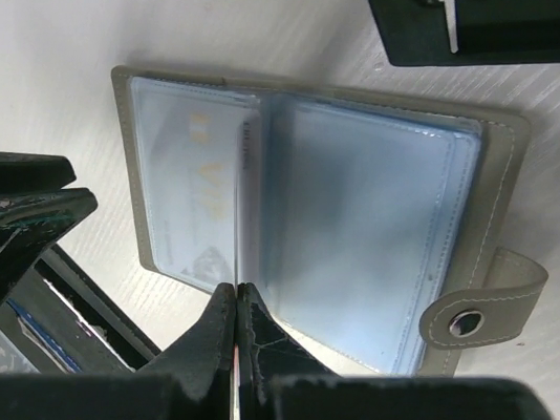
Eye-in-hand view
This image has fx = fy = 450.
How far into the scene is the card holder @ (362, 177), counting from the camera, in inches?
Roughly 5.9 in
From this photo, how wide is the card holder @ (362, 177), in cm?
Roughly 9.8 cm
